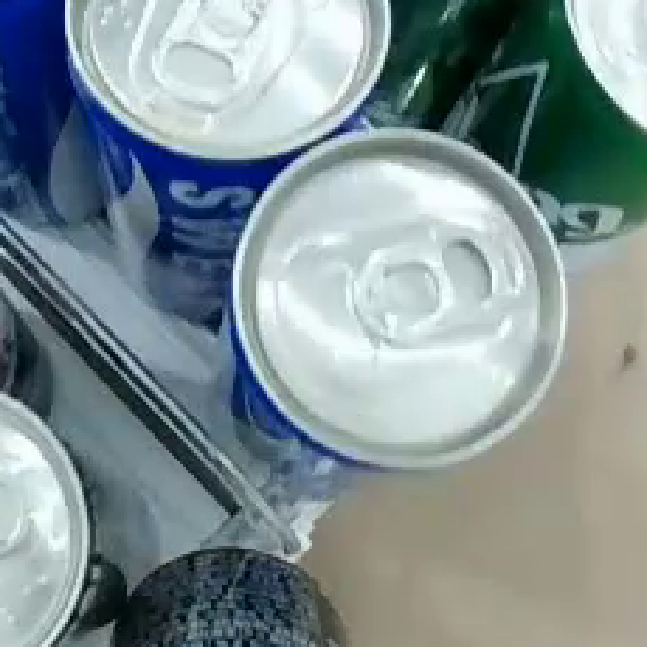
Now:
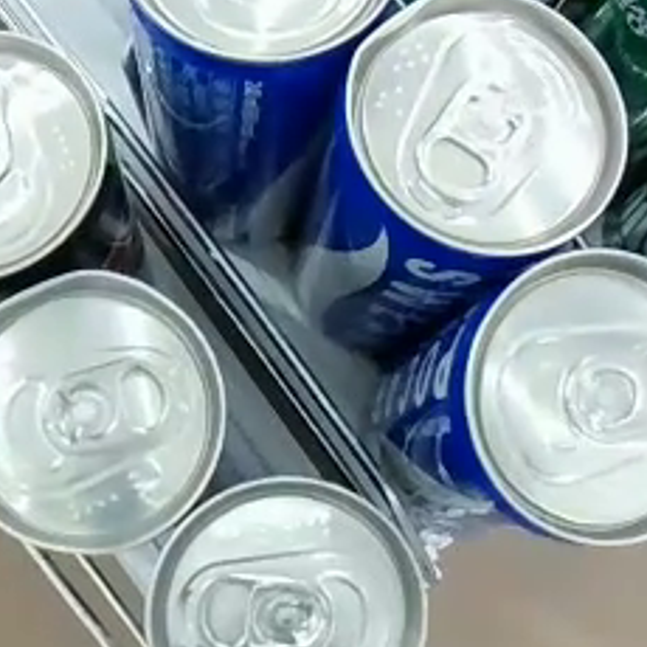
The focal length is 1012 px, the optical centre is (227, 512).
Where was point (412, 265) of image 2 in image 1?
[176, 192]
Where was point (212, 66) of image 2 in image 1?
out of view
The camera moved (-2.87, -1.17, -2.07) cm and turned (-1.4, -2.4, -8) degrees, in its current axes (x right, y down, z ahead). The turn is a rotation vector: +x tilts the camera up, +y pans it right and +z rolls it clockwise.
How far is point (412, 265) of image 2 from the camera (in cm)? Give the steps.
Same point in image 1: (176, 192)
Lens distortion: too large to triangulate
Depth ≈ 18.4 cm
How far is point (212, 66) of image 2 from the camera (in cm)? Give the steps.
Same point in image 1: out of view, so can't triangulate
Depth ≈ 17.1 cm
